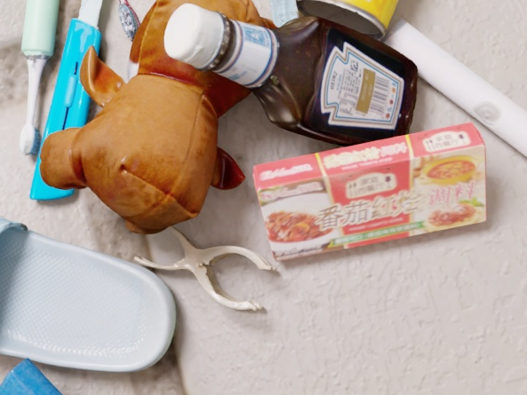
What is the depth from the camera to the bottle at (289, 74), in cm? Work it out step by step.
Edges: (164, 31), (414, 108)
True size across the line of sight: about 17.4 cm
Size in pixels = sqrt((414 - 164)^2 + (108 - 31)^2) = 262 px
Focal length: about 820 px
Depth = focal length * true size / size in pixels = 820 * 17.4 / 262 = 54.5 cm
